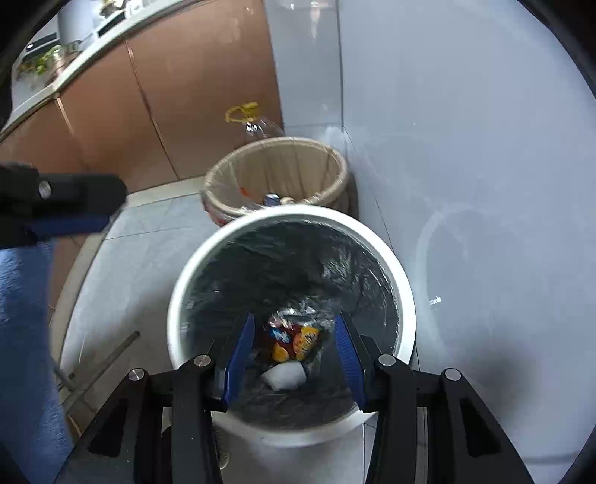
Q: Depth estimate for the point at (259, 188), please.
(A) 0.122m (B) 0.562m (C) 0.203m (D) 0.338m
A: B
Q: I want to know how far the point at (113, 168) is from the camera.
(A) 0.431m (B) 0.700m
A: B
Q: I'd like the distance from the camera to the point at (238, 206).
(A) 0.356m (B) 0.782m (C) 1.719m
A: A
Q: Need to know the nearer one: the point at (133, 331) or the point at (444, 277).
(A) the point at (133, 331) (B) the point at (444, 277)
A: B
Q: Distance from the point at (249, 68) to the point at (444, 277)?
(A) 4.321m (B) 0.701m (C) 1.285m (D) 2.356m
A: B
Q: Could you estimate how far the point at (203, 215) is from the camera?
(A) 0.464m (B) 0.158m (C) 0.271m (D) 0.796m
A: D
